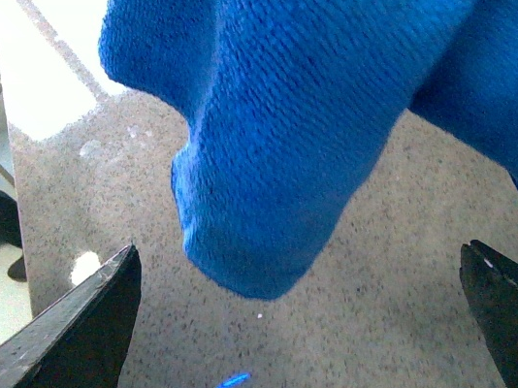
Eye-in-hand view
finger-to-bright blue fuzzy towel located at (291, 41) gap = 5.6 cm.
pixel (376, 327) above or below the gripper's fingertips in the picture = Below.
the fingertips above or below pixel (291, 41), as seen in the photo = Below.
